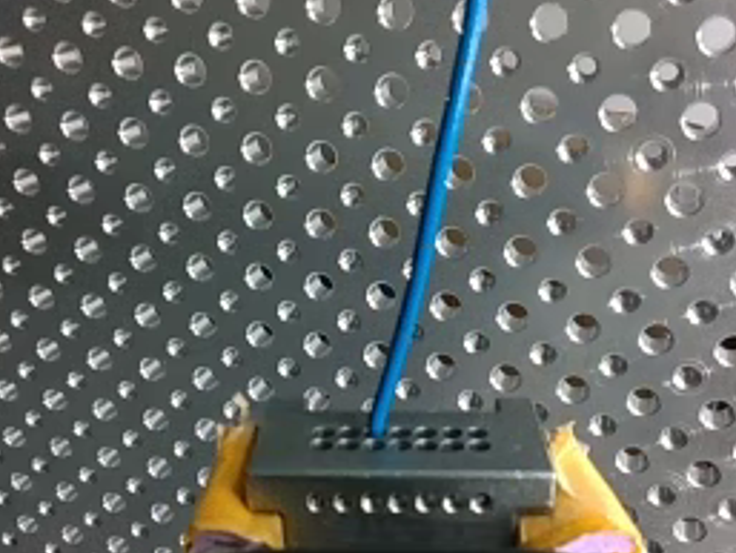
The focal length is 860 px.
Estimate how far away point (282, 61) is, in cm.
24.0
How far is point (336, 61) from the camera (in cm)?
23.6
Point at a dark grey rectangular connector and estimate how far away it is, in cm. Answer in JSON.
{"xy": [428, 488], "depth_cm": 11.6}
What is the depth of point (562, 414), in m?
0.260
